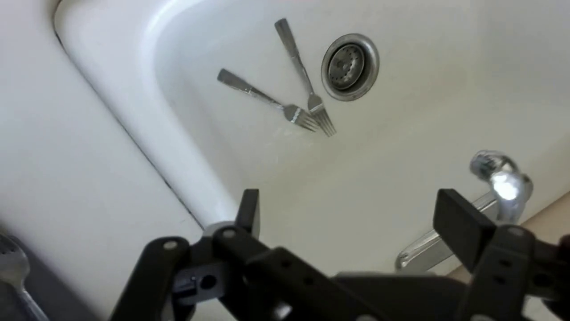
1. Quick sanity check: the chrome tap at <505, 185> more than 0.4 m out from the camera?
No
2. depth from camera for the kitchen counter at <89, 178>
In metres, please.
0.311
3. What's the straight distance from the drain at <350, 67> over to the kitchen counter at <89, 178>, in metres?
0.436
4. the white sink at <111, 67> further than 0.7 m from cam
No
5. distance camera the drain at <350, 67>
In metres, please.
0.571
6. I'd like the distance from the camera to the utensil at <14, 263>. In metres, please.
0.307
